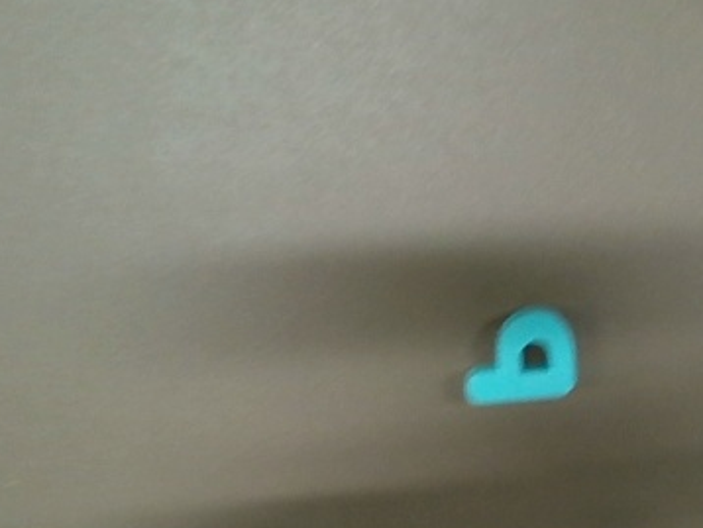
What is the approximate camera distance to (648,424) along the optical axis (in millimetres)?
219

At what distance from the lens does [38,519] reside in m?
0.234

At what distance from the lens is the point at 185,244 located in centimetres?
22.2

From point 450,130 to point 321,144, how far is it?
0.118ft

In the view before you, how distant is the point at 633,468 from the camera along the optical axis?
0.221 metres

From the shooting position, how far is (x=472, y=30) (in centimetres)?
21.0

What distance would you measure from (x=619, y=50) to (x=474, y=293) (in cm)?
7.8

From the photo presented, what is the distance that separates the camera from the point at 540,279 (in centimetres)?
21.7

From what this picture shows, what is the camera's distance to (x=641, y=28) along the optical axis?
207mm

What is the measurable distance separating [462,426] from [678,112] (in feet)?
0.359

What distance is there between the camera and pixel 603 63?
20.9 centimetres

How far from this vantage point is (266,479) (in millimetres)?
228

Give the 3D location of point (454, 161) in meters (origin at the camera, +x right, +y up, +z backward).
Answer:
(0.029, 0.028, -0.214)

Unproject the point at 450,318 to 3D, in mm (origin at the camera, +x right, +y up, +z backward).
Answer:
(29, -16, -220)

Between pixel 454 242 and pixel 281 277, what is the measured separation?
50 mm

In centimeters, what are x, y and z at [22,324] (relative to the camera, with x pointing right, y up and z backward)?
(-9.3, -1.8, -22.7)

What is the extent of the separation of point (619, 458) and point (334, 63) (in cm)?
14.2

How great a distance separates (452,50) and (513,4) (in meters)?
0.020
